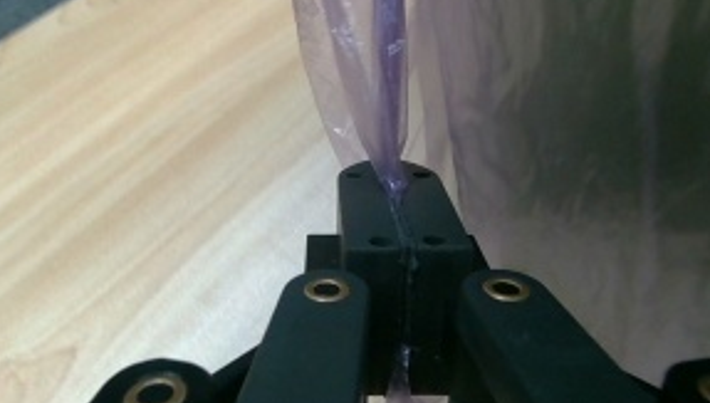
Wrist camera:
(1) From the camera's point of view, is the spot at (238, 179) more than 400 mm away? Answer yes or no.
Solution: no
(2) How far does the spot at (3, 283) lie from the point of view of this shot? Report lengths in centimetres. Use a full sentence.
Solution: From the lens, the spot at (3, 283) is about 21.0 cm away.
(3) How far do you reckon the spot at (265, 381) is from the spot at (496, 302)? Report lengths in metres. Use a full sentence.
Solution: A straight line from the spot at (265, 381) to the spot at (496, 302) would be 0.034 m long.
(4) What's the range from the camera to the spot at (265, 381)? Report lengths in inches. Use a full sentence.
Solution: The spot at (265, 381) appears at a camera distance of 2.4 in.
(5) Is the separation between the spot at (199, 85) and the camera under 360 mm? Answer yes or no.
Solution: yes
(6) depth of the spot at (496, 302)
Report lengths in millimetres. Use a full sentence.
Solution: The z-distance from the camera to the spot at (496, 302) is 75 mm.
